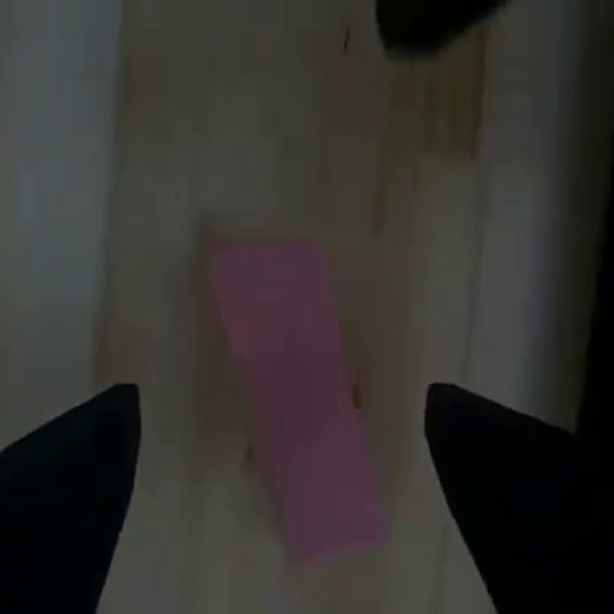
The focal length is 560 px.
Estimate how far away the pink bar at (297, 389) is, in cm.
13.6
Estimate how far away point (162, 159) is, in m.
0.13
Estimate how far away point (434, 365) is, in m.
0.14
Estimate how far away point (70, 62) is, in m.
0.13
